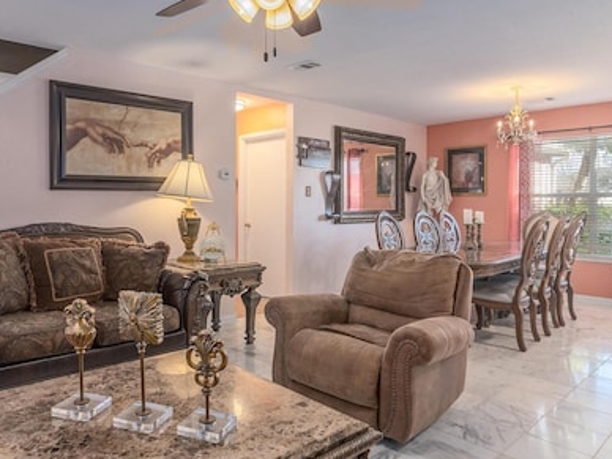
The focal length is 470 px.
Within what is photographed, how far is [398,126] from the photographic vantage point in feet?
22.3

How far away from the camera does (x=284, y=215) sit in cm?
550

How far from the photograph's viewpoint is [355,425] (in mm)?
1404

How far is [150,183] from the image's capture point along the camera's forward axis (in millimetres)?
3846

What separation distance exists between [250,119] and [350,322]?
11.9 feet

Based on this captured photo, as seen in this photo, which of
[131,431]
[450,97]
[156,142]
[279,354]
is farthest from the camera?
[450,97]

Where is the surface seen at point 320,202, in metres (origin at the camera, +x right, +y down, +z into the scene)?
(0.15, -0.32, 5.63)

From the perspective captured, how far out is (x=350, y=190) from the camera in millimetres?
6049

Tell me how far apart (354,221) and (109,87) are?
345 centimetres

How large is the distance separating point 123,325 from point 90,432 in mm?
302

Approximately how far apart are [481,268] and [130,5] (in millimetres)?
3210

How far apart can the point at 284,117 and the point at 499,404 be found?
360cm

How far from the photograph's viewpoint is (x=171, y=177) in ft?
12.1

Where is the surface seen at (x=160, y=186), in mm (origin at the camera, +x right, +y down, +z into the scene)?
(-1257, -366, 3899)

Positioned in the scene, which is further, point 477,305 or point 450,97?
point 450,97

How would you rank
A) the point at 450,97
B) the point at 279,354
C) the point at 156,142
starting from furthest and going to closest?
1. the point at 450,97
2. the point at 156,142
3. the point at 279,354

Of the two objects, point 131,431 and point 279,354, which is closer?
point 131,431

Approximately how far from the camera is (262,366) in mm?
3363

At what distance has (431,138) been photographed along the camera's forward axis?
733cm

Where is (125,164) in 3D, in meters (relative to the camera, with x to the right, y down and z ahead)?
(-1.48, -0.53, 3.69)

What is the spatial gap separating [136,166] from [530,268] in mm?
3335

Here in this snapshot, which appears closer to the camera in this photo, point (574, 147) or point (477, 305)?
point (477, 305)

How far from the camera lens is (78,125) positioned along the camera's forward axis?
3.42m
